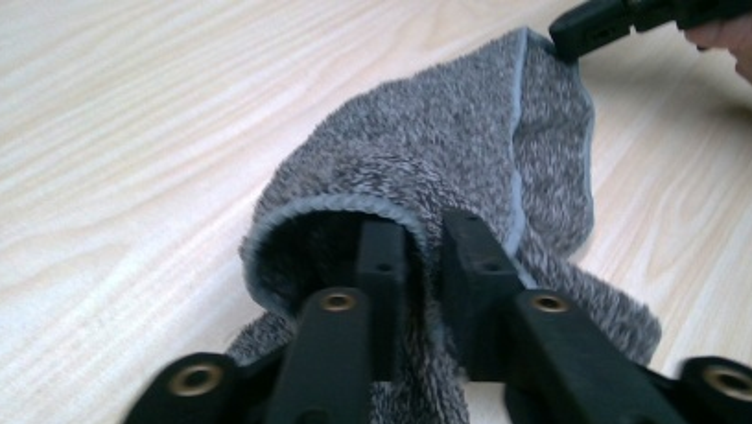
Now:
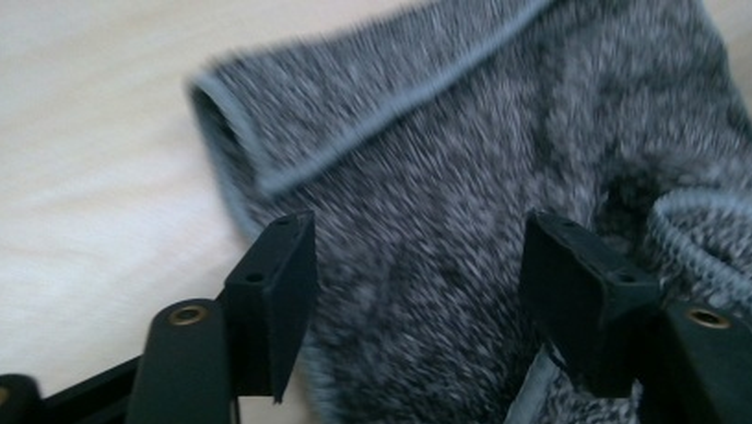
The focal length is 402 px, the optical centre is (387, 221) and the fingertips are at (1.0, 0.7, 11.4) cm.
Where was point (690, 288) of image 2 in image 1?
[445, 286]
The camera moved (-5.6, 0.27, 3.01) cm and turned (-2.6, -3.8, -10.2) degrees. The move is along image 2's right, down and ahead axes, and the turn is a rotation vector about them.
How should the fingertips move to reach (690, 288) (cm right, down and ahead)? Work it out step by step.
Match in image 1: (445, 286)
Lens distortion: small
Without the rotation = (445, 286) rotated by (2.6, 3.8, 10.2) degrees = (461, 280)
Parallax in x = 461 - 690 = -229 px
Pixels from centre = 461 - 387 = 74 px
Depth = (focal length * move right - pixels from centre * move ahead) / parallax = (402 * (-5.6) - 74 * 3.01) / (-229) = (-2251.2 - 222.74) / (-229) = -2473.94 / (-229) = 10.8 cm
Right of the camera = (x - centre x) * depth / focal length = (690 - 387) * 10.8 / 402 = 8.1 cm
Down from the camera = (y - centre y) * depth / focal length = (288 - 221) * 10.8 / 402 = 1.8 cm
Offset = (right, down, depth) - fingertips = (8.1, 1.8, 10.8) - (1.0, 0.7, 11.4) = (7.1, 1.1, -0.6) cm
Between the fingers? no
